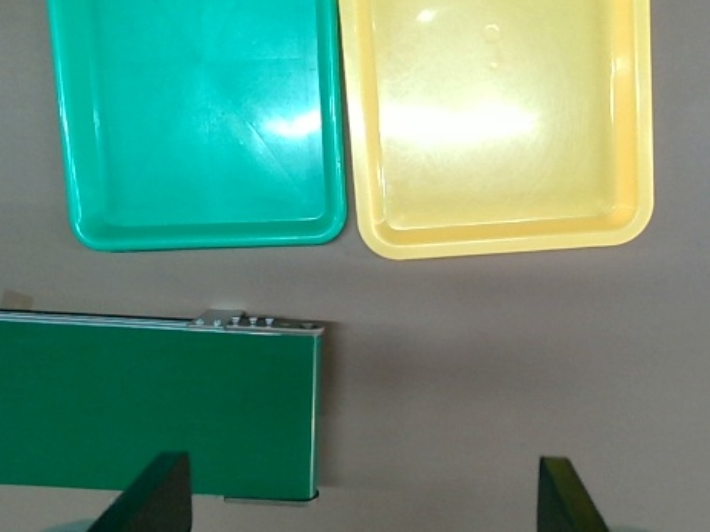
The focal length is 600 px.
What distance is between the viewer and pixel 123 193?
1.899 feet

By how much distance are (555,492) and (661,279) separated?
484 millimetres

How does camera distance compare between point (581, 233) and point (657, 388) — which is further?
point (657, 388)

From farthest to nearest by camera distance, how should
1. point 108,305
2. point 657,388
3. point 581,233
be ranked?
point 108,305 → point 657,388 → point 581,233

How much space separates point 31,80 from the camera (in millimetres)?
572

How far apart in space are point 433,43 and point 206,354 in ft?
1.117

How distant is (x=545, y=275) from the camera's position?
55.1 cm

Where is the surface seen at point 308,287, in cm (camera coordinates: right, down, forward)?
(-4.3, 2.0, 57.5)

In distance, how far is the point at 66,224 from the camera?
1.934 feet

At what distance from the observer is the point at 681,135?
0.520 meters

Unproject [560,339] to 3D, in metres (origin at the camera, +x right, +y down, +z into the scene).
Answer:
(0.198, 0.071, 0.558)

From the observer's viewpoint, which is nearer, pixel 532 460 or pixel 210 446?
pixel 210 446

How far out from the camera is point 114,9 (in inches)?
21.87

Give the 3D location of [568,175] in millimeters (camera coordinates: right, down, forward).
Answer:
(198, -84, 535)

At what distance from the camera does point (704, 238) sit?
20.90 inches

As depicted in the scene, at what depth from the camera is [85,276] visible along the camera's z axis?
59.5 cm

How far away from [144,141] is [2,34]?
0.161 metres

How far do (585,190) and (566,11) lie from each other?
0.163 metres

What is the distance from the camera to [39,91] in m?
0.573

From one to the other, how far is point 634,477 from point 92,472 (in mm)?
509

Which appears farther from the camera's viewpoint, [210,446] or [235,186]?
[235,186]

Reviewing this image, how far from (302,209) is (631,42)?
1.081 ft

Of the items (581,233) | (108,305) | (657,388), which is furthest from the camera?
(108,305)
